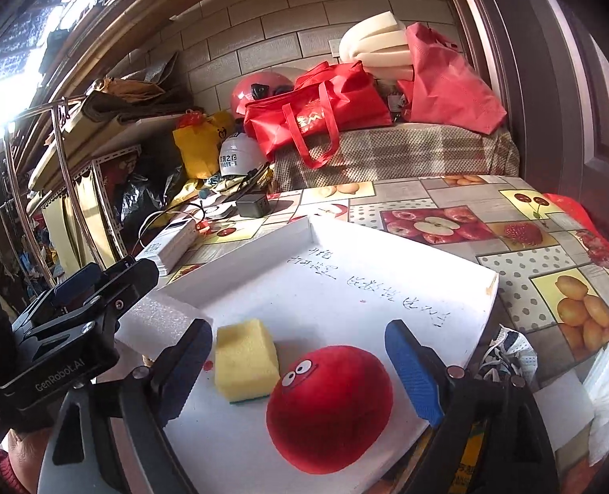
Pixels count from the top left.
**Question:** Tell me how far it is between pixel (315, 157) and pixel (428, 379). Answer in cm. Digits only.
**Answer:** 63.8

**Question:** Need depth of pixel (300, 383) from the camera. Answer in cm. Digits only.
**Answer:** 9.5

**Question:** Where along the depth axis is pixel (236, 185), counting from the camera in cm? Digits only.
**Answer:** 79.8

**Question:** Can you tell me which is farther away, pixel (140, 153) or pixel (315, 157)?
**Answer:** pixel (140, 153)

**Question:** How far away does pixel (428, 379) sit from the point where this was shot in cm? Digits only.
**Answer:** 6.8

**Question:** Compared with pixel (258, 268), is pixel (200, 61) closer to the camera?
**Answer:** nope

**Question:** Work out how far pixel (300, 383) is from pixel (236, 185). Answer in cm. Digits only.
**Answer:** 78.6

